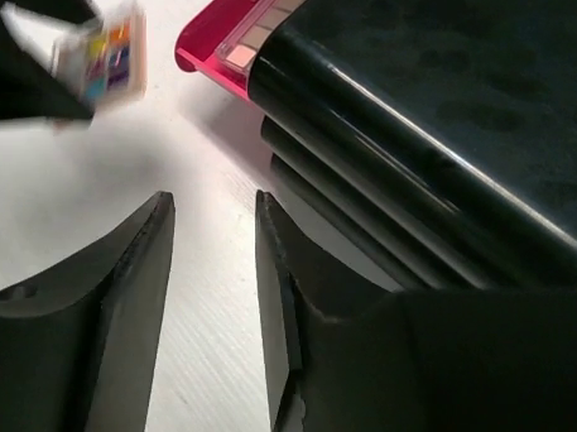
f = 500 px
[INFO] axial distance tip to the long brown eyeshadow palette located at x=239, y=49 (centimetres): 21
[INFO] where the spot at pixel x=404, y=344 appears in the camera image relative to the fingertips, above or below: below
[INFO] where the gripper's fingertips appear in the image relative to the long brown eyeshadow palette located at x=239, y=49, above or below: below
